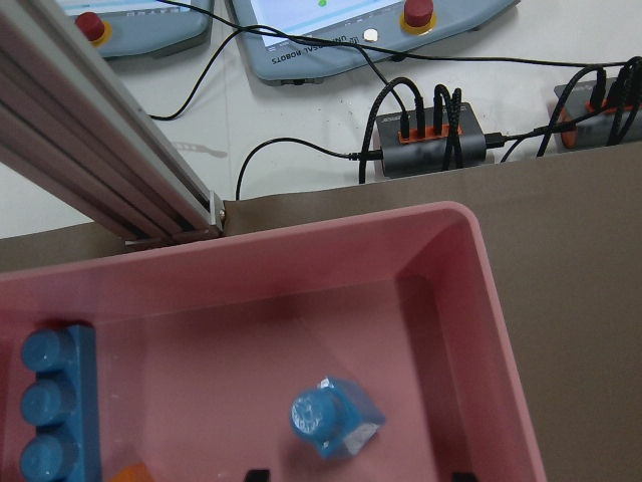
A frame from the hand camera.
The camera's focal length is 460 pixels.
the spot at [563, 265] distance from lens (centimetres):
30.8
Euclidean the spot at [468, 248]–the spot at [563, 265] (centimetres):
12.2
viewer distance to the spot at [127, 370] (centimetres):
31.7
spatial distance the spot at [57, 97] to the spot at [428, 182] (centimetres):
24.1
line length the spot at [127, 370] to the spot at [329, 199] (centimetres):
18.4
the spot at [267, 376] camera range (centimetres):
30.5
